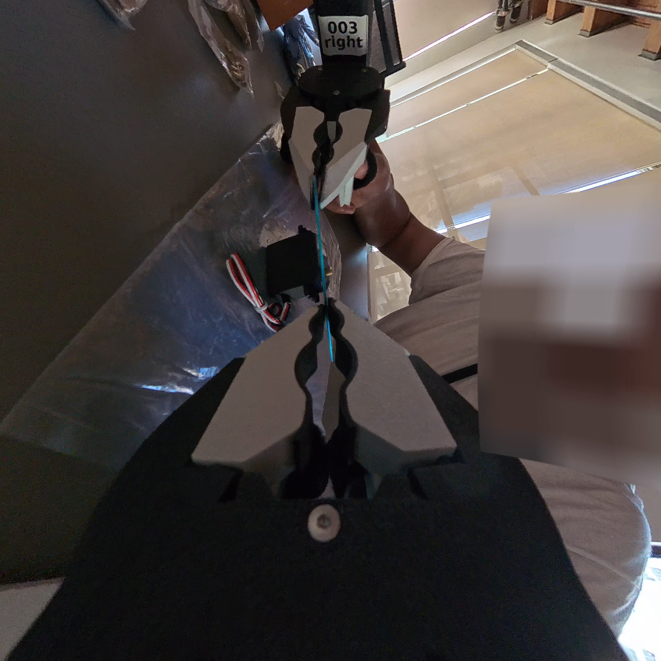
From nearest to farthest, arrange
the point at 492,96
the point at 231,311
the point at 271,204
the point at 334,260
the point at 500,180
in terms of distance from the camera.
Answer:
the point at 231,311, the point at 271,204, the point at 334,260, the point at 500,180, the point at 492,96

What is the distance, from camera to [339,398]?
0.08 metres

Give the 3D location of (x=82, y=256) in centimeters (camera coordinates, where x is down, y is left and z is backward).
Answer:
(-2.4, 8.2, -9.2)

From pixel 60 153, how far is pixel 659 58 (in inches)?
180.95

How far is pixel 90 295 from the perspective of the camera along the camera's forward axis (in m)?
0.09

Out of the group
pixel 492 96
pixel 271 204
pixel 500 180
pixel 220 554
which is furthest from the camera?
pixel 492 96

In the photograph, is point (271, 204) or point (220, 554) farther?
point (271, 204)

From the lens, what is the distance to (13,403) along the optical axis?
0.233 ft

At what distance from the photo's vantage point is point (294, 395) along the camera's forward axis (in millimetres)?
80

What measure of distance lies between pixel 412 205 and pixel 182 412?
3295 millimetres

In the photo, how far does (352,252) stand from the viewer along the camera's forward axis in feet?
1.53

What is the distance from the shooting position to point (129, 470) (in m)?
0.06

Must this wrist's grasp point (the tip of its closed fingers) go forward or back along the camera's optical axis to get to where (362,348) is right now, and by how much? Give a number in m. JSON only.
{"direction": "back", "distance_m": 0.053}

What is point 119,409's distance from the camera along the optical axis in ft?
0.31

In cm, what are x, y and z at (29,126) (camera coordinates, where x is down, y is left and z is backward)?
(-6.2, 9.2, -8.5)

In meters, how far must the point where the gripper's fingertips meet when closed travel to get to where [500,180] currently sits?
3.20

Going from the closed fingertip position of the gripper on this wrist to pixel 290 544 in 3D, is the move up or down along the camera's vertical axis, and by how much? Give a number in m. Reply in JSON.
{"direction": "down", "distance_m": 0.051}

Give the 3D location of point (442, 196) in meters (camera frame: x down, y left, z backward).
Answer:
(-1.354, -1.135, -2.800)

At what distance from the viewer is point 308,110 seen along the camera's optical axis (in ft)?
0.76

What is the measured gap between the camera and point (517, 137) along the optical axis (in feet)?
9.23

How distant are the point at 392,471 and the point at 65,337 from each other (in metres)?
0.10

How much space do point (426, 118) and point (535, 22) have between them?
7.511ft

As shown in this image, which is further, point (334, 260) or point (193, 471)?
point (334, 260)

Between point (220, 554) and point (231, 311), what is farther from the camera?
point (231, 311)

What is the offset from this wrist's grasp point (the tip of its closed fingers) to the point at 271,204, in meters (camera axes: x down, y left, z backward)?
(-0.087, 0.048, -0.070)

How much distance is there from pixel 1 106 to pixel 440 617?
0.16m

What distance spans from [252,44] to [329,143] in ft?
0.36
